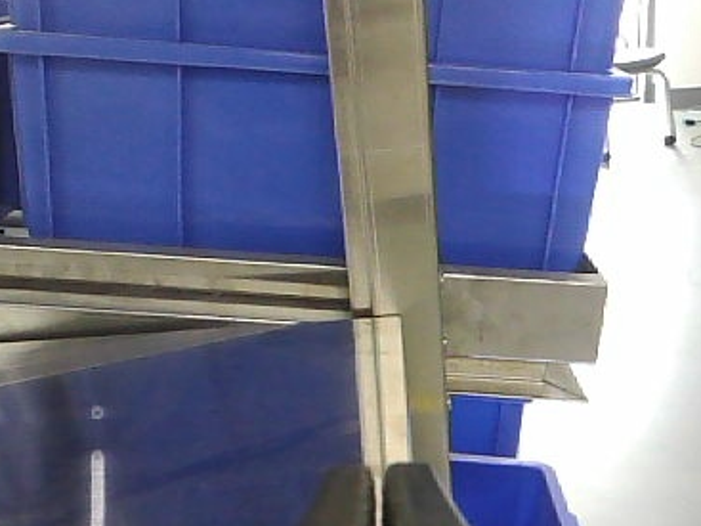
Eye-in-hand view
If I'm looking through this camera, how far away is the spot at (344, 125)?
It's 0.631 m away.
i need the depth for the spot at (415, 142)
0.628 m or so.
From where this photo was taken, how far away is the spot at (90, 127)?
Maybe 0.729 m.
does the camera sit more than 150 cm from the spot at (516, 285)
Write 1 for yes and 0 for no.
0
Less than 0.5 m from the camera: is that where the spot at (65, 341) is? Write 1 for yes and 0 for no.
0
